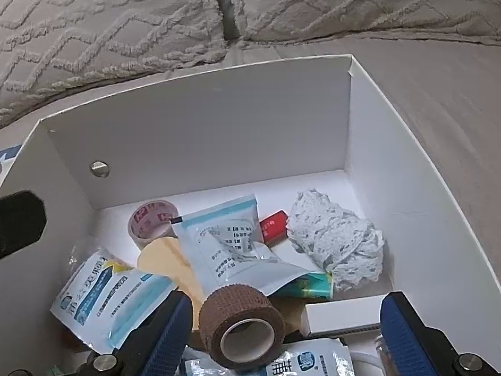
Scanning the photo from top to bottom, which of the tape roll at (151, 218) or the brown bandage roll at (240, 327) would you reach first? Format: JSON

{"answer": "the tape roll"}

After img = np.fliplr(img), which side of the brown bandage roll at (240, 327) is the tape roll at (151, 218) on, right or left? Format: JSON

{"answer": "right"}

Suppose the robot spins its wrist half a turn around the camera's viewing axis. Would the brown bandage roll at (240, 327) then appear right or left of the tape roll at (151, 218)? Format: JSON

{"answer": "left"}

